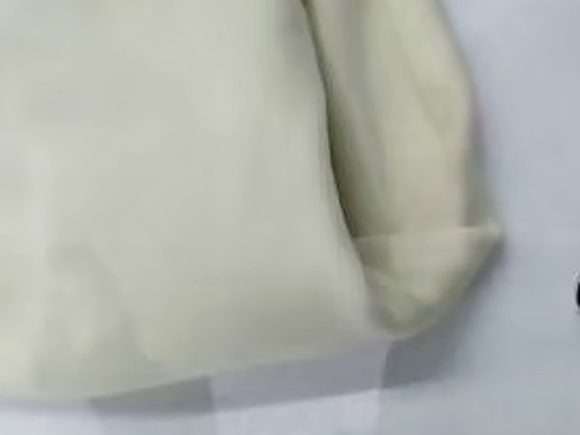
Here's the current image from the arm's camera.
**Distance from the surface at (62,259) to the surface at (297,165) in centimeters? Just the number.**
5.4

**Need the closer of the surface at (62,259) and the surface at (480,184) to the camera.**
surface at (480,184)

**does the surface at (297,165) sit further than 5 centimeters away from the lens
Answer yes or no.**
yes

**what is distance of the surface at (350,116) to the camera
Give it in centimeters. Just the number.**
11.9

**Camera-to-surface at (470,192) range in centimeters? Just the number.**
10.8

